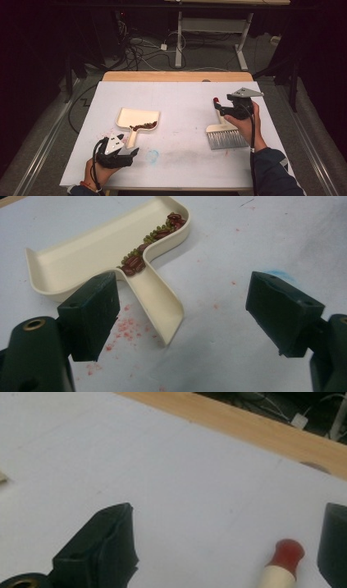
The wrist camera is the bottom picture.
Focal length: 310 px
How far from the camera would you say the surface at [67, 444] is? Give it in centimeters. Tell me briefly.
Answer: The distance between the lens and the surface at [67, 444] is 34.6 centimeters.
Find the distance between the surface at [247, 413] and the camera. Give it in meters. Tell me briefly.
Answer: The depth of the surface at [247, 413] is 0.426 meters.
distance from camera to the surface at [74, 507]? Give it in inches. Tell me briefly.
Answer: The camera sees the surface at [74, 507] at a depth of 10.8 inches.
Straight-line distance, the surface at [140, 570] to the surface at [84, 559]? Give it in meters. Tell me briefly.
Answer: The distance from the surface at [140, 570] to the surface at [84, 559] is 0.162 meters.
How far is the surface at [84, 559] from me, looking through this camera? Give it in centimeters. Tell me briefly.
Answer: From where the picture was taken, the surface at [84, 559] is about 6.9 centimeters away.
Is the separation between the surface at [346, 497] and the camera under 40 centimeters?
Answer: Yes
